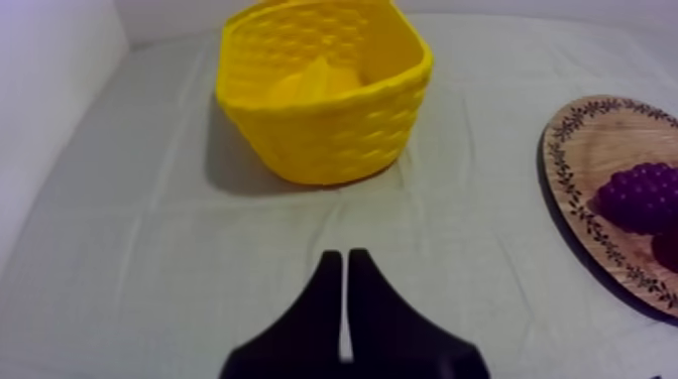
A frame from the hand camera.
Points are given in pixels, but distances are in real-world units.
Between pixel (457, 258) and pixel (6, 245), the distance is 20.4in.
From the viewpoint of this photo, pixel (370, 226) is 13.9in away.
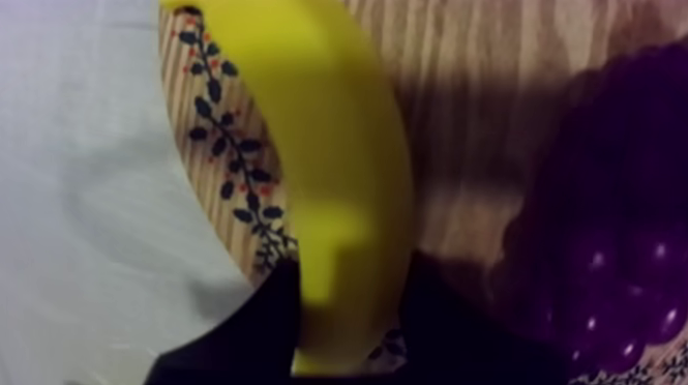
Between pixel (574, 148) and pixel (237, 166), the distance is 4.5in.
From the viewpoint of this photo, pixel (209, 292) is 7.2in away.
